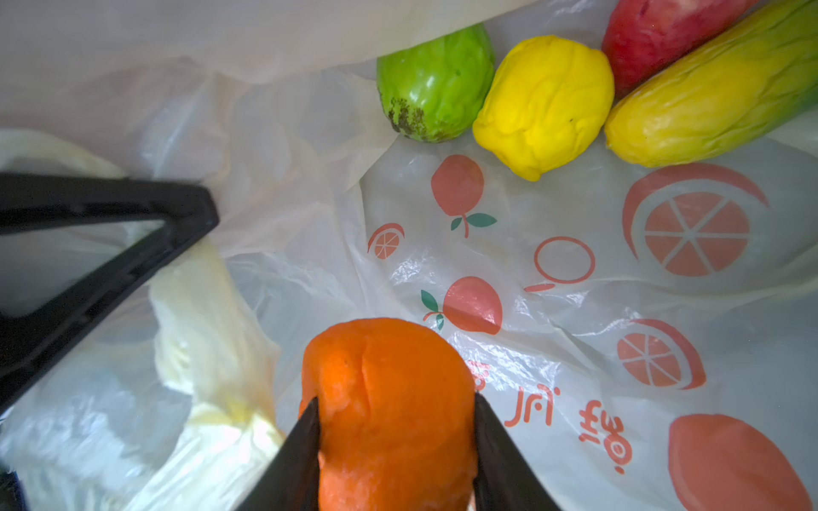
### What horizontal direction, left or right, takes the orange fruit at 387,377 to the red fruit at 654,30 in this picture?
right

### Would a 9 centimeters gap between the fingers be wide enough for the yellow fruit at 541,118?
yes

### From the camera's view, does the yellow fruit at 541,118 sit to the right or to the left of the orange fruit at 387,377?
right

